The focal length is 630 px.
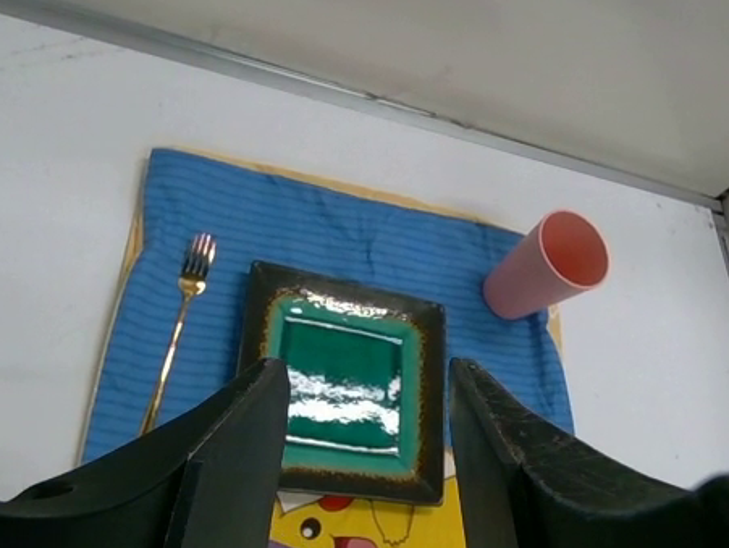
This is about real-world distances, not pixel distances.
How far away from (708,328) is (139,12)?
806mm

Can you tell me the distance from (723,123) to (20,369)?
88.5cm

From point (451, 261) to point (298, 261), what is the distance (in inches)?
6.94

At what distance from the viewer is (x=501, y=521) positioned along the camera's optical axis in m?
0.080

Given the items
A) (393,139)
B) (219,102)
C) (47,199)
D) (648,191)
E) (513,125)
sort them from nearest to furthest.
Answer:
(47,199) → (219,102) → (393,139) → (513,125) → (648,191)

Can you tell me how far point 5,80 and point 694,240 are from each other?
886 mm

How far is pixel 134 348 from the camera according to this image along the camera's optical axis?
54.3 cm

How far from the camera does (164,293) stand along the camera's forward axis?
573 millimetres

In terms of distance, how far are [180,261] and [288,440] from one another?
0.192m

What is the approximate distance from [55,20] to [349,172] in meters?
0.336

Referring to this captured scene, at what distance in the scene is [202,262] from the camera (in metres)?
0.596

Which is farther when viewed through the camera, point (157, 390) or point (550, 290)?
point (550, 290)

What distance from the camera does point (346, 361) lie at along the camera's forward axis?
23.91 inches

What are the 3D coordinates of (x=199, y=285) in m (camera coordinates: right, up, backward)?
(-0.152, -0.011, -0.589)

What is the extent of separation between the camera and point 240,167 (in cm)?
65.3

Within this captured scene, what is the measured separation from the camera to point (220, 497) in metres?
0.092

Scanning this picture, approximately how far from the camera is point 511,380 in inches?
26.54

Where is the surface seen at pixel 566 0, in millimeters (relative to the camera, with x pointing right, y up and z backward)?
(216, 292, -676)

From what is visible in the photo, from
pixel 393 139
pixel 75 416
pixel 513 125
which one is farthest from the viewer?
pixel 513 125

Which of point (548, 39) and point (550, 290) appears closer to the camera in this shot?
point (550, 290)

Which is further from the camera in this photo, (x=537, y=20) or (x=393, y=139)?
(x=393, y=139)

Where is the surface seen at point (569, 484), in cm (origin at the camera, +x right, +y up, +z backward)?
(2.4, -2.4, -7.1)

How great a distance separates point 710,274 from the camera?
0.891 meters
